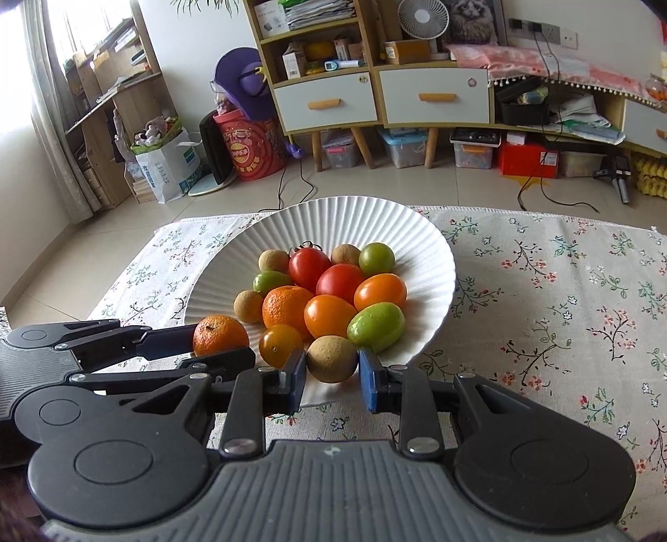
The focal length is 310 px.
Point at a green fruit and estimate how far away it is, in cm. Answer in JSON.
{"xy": [376, 326], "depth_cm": 17.0}
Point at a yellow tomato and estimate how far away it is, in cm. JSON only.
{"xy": [280, 344], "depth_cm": 18.1}
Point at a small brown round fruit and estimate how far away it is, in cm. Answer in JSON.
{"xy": [332, 360], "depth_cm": 13.4}
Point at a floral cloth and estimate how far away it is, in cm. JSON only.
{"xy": [563, 292], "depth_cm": 21.0}
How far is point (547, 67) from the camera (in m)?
0.619
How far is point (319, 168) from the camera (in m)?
1.209
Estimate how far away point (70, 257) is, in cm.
140.3
